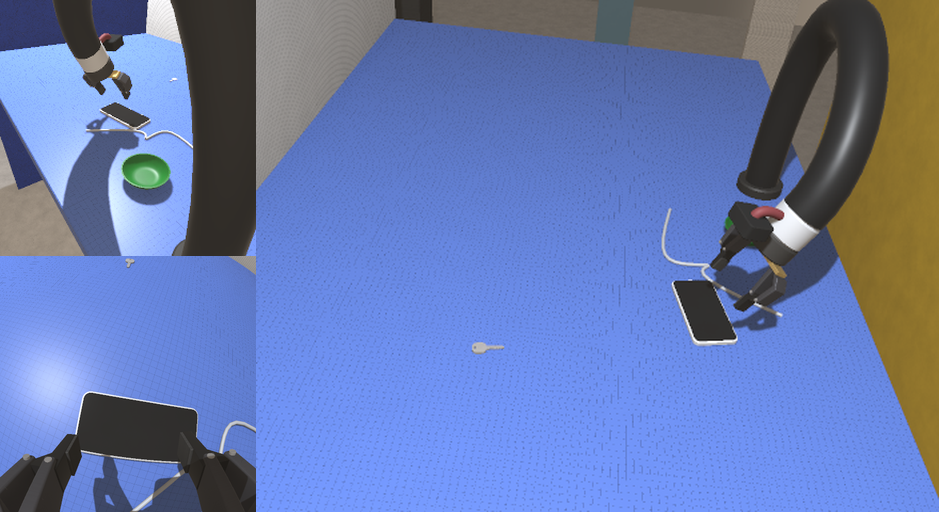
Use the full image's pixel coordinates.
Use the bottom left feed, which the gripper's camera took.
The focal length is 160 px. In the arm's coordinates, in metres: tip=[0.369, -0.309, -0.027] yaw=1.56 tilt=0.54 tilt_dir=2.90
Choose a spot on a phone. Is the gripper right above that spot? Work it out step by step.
Phone: at (132, 428)
Spot straight below the gripper: (121, 442)
Offset right in the image ~ 0.012 m
Offset up in the image ~ 0.016 m
Image right, in the arm's axes = (cos(yaw), sin(yaw)) = (cos(1.56), sin(1.56)) = (0.011, 1.000)
Image up, in the arm's axes = (-sin(yaw), cos(yaw)) = (-1.000, 0.011)
Move = offset right * image right + offset up * image up = 0.012 * (0.011, 1.000) + 0.016 * (-1.000, 0.011) = (-0.016, 0.012) m
Goal = tip + move = (0.369, -0.309) + (-0.016, 0.012) = (0.353, -0.297) m
Distance to move = sqrt((-0.016)**2 + 0.012**2) = 0.02000 m
Lined up (within 0.02 m)? 0.02000 >= 0.02, so no
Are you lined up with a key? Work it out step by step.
Key: at (129, 261)
Spot straight below the gripper: (121, 442)
Offset right in the image ~ 0.020 m
Offset up in the image ~ 0.351 m
Image right, in the arm's axes = (cos(yaw), sin(yaw)) = (cos(1.56), sin(1.56)) = (0.011, 1.000)
Image up, in the arm's axes = (-sin(yaw), cos(yaw)) = (-1.000, 0.011)
Move = offset right * image right + offset up * image up = 0.020 * (0.011, 1.000) + 0.351 * (-1.000, 0.011) = (-0.351, 0.024) m
Goal = tip + move = (0.369, -0.309) + (-0.351, 0.024) = (0.018, -0.285) m
Distance to move = sqrt((-0.351)**2 + 0.024**2) = 0.352 m
Lined up (within 0.02 m)? 0.352 >= 0.02, so no
